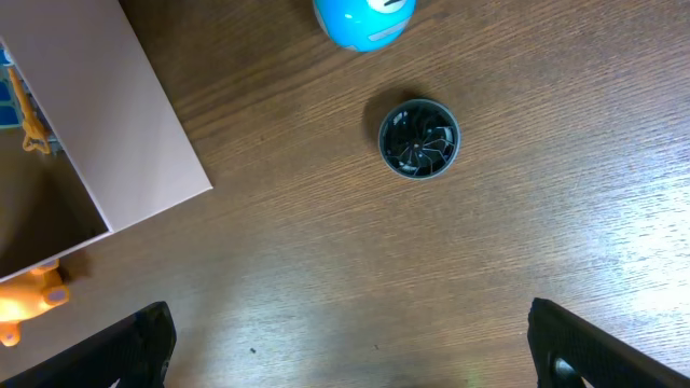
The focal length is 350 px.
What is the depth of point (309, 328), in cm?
33.6
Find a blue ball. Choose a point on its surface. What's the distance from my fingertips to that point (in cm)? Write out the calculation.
Where the fingertips would meet: at (341, 321), depth ≈ 9.5 cm
Blue ball: at (362, 23), depth ≈ 19.2 cm
Forward = object depth - fingertip depth = 19.2 - 9.5 = 9.7 cm
Right of the fingertips ≈ 1.2 cm
Down from the fingertips ≈ -12.8 cm
Total distance = √(forward² + right² + down²) = √(9.7² + 1.2² + (-12.8)²) = 16.1 cm
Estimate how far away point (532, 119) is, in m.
0.23
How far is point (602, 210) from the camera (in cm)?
23.4
